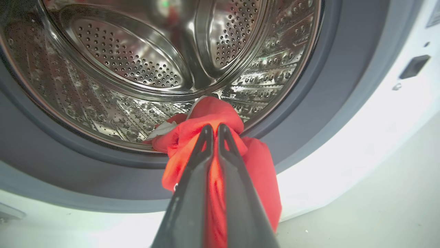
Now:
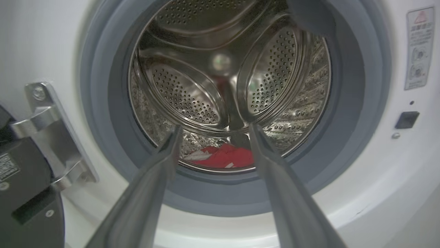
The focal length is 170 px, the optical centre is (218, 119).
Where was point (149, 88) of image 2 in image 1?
[78, 53]
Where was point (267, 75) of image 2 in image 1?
[231, 17]
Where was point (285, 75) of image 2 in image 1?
[251, 15]
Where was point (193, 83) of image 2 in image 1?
[138, 39]
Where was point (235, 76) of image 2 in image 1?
[191, 23]
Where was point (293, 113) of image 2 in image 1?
[264, 62]
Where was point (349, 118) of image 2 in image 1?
[349, 71]
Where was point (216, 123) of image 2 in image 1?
[179, 85]
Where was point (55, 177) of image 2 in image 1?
out of view
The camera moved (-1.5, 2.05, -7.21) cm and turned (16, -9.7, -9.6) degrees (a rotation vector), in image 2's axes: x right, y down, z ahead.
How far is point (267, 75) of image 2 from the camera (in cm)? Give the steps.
Same point in image 1: (231, 17)
Lens distortion: small
Corrected for the turn = (231, 17) rotated by (-16, 9.7, 9.6) degrees = (269, 77)
Parallax in x = 269 − 267 = 2 px, too small to triangulate
Estimated depth ≈ 54.2 cm
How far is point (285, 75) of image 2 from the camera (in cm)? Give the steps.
Same point in image 1: (251, 15)
Lens distortion: small
Corrected for the turn = (251, 15) rotated by (-16, 9.7, 9.6) degrees = (289, 77)
Parallax in x = 289 − 285 = 4 px, too small to triangulate
Estimated depth ≈ 53.7 cm
